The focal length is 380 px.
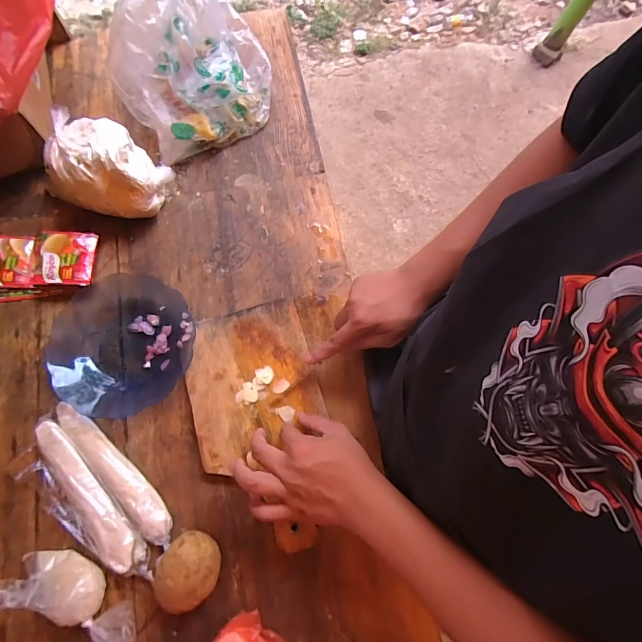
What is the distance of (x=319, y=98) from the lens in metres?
1.530

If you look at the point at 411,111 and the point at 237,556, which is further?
the point at 411,111

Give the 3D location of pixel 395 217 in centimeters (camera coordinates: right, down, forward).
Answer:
(28.2, -40.0, 145.8)

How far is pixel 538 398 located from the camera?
22.4 centimetres

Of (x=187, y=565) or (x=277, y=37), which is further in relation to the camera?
(x=277, y=37)

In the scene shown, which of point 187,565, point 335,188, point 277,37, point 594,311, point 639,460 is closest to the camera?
point 639,460

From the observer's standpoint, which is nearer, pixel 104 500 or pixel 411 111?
pixel 104 500

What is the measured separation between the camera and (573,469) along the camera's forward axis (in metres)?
0.216

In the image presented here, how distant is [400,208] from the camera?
4.805ft

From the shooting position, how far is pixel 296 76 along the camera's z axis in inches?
25.13

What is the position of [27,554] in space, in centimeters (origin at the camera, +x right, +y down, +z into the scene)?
(-33.5, 26.4, 43.5)

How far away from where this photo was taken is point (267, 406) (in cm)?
49.6

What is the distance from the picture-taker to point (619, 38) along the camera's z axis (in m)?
1.579

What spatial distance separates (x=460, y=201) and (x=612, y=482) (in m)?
1.433

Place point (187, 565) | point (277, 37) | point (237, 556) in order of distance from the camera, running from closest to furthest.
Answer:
point (187, 565), point (237, 556), point (277, 37)

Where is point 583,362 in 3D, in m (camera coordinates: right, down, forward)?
(0.130, 0.020, 0.201)

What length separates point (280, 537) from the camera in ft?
1.524

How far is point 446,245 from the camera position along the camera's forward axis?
1.412 feet

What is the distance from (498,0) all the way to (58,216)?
216.4 cm

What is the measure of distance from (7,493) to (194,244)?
38.7cm

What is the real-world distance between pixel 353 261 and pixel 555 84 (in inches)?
45.43

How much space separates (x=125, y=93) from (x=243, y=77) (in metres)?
0.183

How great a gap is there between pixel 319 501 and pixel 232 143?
528mm
